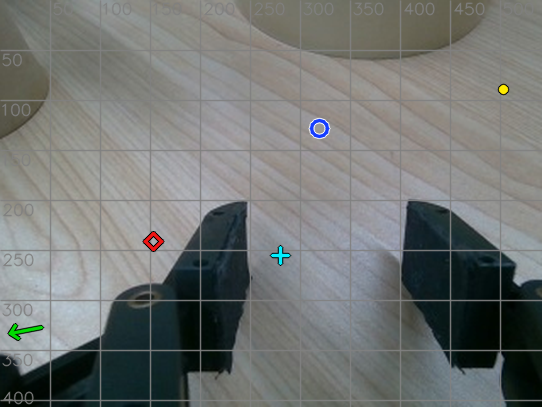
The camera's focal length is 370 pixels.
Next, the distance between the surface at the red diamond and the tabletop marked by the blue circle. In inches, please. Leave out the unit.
2.8
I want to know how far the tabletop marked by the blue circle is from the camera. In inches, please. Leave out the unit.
5.4
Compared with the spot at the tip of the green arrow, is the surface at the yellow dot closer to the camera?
no
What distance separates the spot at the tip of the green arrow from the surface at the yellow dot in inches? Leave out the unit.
7.4
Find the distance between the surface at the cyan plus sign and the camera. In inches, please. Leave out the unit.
4.4
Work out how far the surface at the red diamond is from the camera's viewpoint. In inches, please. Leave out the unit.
4.6
